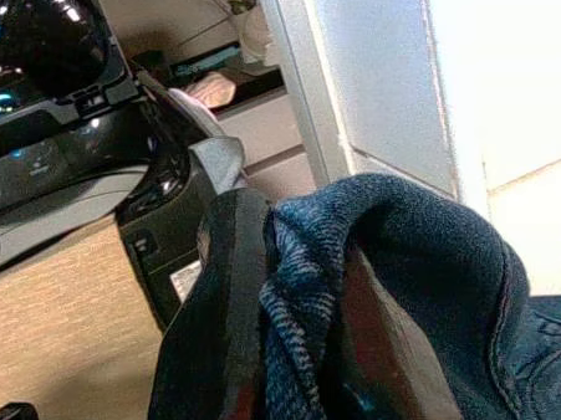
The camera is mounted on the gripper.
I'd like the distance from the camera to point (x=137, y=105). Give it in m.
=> ~0.723 m.
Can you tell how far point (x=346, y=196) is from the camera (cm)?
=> ~8.3 cm.
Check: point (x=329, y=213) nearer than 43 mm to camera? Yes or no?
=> No.
